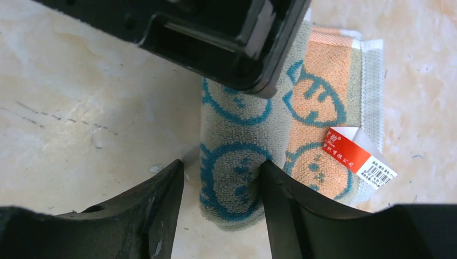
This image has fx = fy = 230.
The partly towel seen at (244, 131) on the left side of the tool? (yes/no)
no
